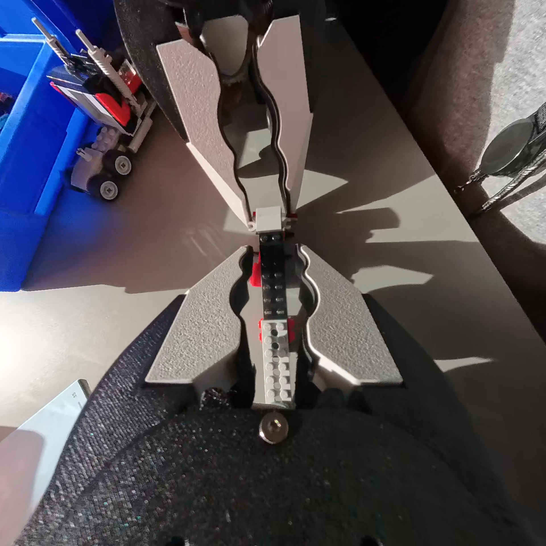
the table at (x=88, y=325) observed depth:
176 millimetres.
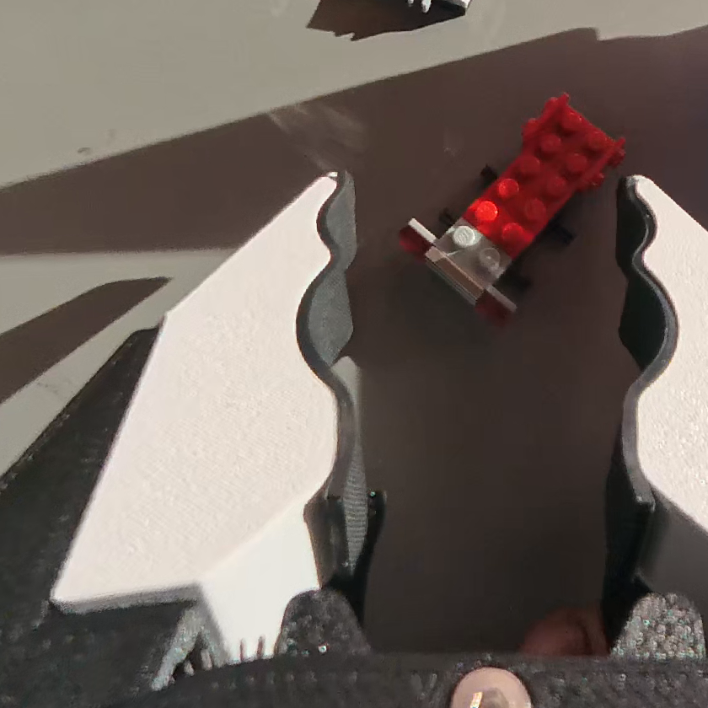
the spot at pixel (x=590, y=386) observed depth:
153 millimetres.
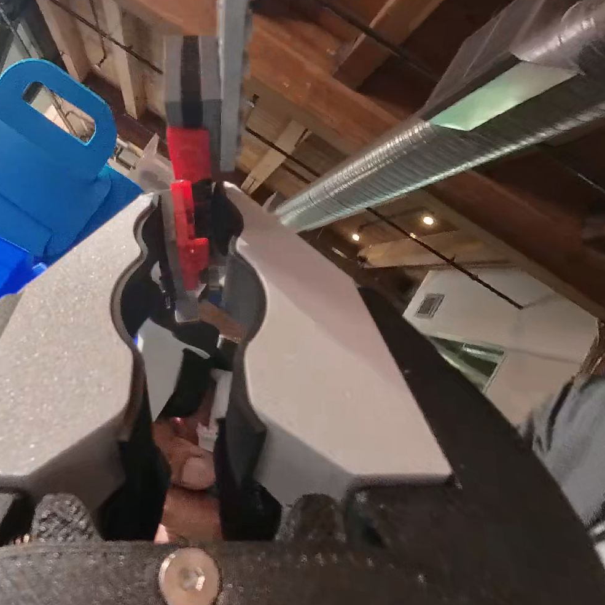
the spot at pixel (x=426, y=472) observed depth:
73 millimetres.
